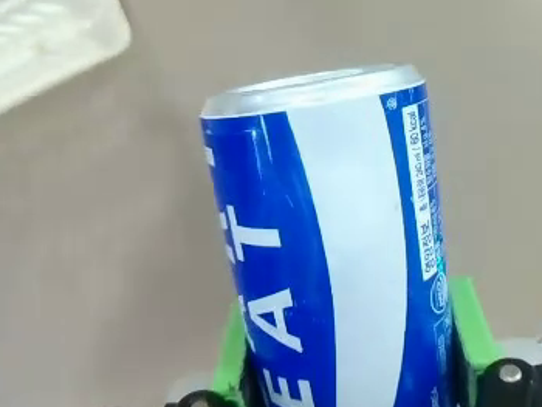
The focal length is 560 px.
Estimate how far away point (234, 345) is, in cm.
12.6
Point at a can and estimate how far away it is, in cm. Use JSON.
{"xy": [322, 208], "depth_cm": 10.6}
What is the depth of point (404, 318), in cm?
11.0
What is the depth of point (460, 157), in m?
0.430
